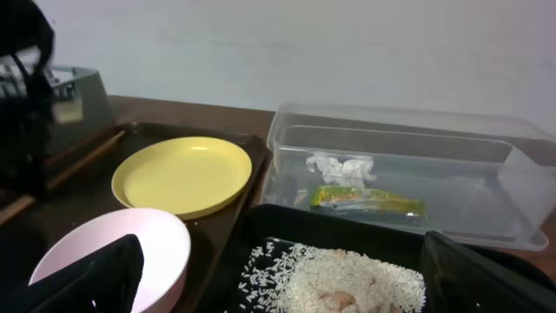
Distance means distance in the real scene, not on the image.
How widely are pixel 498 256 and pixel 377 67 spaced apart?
0.38 metres

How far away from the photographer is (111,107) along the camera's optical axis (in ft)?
2.05

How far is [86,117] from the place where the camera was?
517 mm

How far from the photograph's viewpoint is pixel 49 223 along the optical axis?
32.3 centimetres

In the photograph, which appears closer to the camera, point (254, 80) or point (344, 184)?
point (344, 184)

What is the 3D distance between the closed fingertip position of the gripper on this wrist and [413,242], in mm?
226

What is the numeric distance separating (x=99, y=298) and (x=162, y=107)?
23.90 inches

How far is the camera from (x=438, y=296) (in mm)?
84

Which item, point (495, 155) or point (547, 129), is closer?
point (495, 155)

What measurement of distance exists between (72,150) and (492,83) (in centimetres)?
73.1

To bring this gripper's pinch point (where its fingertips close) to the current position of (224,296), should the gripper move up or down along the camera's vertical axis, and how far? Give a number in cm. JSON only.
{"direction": "down", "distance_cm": 8.9}

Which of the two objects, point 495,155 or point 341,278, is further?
point 495,155

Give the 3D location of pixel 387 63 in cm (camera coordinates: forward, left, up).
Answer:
(51.8, -20.8, 17.0)

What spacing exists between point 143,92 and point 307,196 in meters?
0.51

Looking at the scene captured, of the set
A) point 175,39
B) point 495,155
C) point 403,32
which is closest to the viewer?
point 495,155

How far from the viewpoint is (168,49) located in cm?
60.3

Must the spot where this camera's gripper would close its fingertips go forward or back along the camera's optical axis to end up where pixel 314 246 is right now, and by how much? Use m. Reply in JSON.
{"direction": "forward", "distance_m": 0.207}

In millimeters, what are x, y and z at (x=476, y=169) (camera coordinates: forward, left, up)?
(401, -289, -20)

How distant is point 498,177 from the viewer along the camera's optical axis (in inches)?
14.81

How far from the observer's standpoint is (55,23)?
0.63 meters

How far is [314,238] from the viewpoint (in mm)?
300

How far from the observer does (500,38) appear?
461 millimetres

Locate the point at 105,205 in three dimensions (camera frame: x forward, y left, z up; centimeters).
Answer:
(35.0, 21.3, -6.3)

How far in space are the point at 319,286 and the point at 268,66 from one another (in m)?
0.44

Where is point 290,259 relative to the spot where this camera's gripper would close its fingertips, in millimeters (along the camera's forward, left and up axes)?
(191, -16, -71)

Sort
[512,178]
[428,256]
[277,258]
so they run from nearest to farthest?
1. [428,256]
2. [277,258]
3. [512,178]

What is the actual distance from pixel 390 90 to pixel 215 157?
1.164 feet
